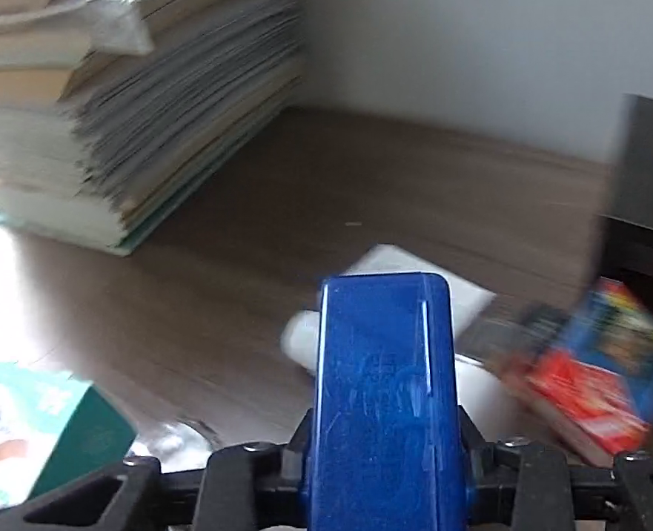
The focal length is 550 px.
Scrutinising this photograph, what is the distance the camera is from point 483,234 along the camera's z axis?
1.242 ft

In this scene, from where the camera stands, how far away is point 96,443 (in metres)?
0.16

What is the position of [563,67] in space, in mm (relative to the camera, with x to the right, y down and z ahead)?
(200, -174, 424)

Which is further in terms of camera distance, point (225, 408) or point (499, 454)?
point (225, 408)

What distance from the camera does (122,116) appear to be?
35.7cm

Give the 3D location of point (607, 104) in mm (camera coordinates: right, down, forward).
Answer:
(239, -142, 420)

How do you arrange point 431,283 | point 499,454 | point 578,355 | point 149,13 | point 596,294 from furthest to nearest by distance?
point 149,13 → point 596,294 → point 578,355 → point 431,283 → point 499,454

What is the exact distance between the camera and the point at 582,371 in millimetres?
238

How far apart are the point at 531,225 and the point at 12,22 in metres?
0.39

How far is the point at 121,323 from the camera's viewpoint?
1.153 feet

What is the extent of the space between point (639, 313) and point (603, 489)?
0.22 metres

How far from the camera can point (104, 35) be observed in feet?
0.89

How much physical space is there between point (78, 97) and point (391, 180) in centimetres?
25.1

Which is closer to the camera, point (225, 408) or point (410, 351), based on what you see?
point (410, 351)

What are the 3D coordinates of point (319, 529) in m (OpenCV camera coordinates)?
(-0.002, 0.046, 0.089)

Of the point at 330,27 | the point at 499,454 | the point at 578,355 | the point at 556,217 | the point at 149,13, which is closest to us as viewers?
the point at 499,454

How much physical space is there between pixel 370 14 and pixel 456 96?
117 mm

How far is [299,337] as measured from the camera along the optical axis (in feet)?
0.94

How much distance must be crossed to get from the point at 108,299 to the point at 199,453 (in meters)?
0.18

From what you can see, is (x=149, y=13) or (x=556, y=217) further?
(x=556, y=217)

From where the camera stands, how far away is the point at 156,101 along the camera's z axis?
0.38 metres

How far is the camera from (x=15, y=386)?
0.17m

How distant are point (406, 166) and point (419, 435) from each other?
38.7 cm
